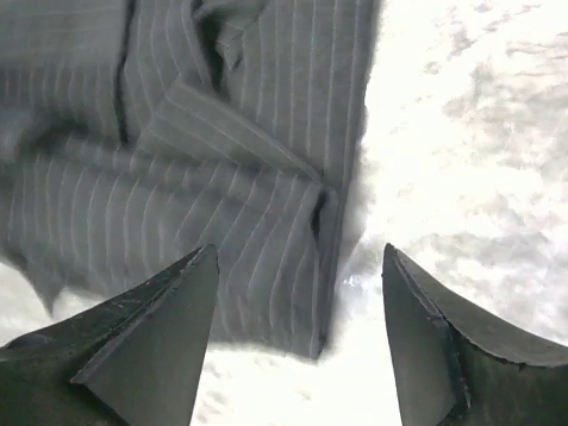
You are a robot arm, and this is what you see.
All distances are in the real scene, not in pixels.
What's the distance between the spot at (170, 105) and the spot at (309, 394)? Around 20.9 cm
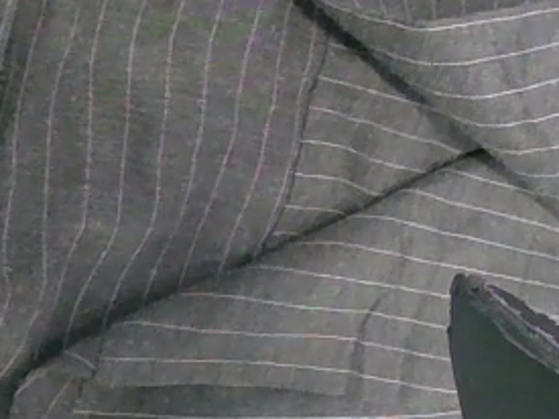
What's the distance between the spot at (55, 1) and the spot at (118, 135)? Around 4.2 cm
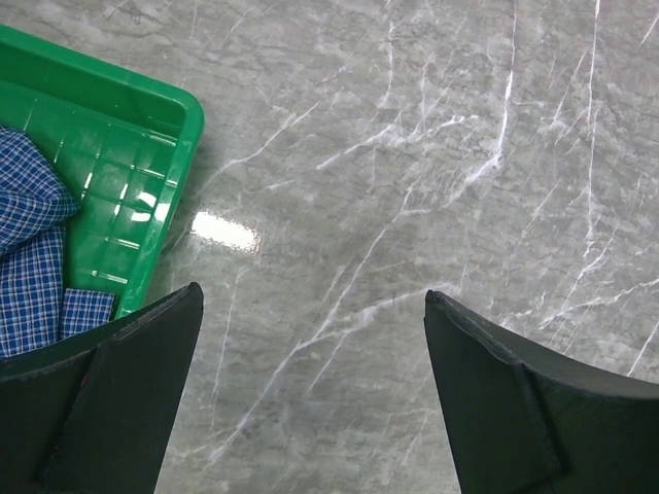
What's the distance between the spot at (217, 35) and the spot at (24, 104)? Around 15.3 cm
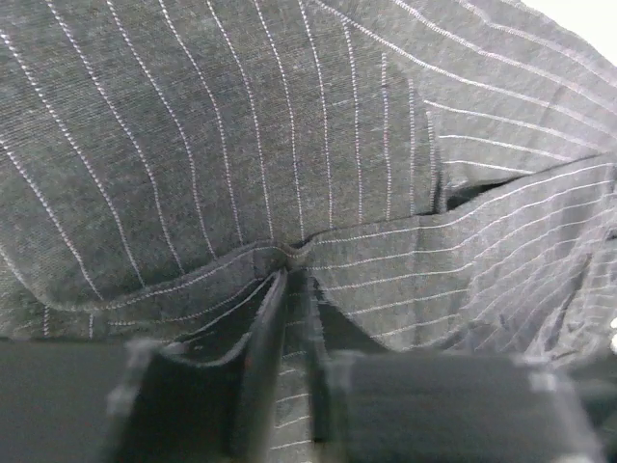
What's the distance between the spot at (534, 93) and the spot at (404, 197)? Around 10.4 cm
